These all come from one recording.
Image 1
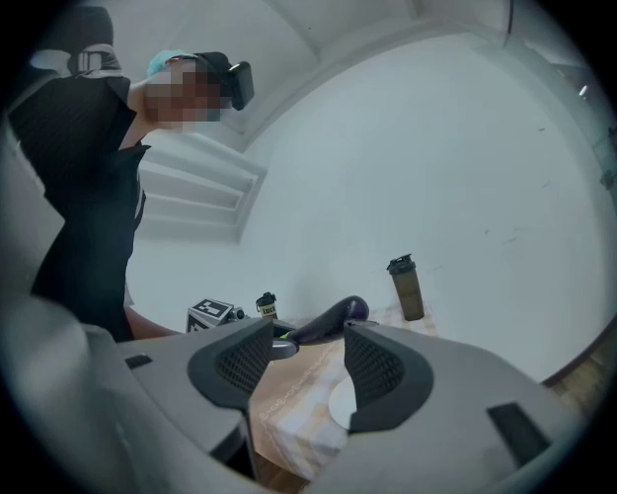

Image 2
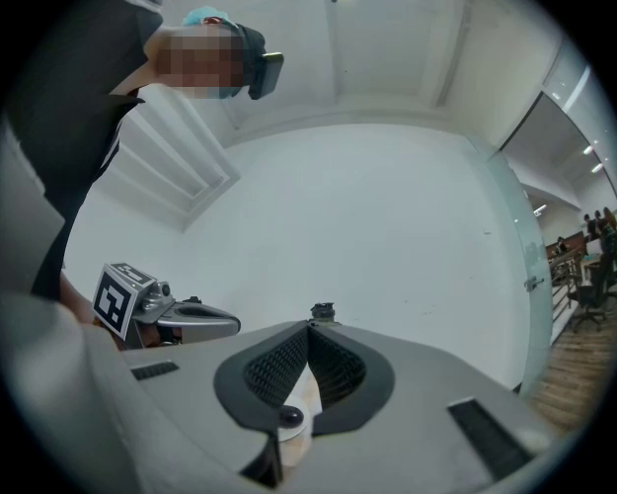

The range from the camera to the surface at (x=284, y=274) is 80.6 centimeters.
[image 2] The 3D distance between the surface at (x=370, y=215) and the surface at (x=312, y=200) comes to 36.8 centimeters.
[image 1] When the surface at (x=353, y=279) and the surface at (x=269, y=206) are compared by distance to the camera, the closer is the surface at (x=353, y=279).
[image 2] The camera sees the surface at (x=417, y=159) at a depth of 90.0 centimeters.
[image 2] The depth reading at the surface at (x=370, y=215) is 82.5 centimeters.
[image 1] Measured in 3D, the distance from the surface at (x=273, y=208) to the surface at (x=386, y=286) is 87.1 centimeters.
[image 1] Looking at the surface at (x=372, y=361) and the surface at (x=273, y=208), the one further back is the surface at (x=273, y=208).
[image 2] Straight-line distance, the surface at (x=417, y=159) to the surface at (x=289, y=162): 99.1 centimeters.
